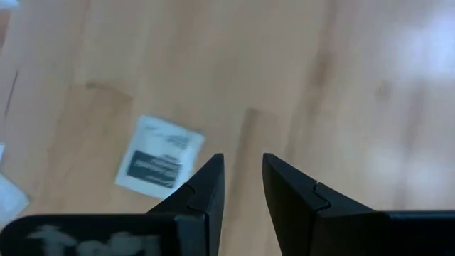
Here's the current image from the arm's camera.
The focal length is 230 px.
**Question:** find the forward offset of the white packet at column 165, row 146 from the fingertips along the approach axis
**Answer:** 2.6 inches.

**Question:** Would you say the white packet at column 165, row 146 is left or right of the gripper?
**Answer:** Left.

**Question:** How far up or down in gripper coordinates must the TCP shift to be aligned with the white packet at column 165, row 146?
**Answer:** Down by 0.8 inches.

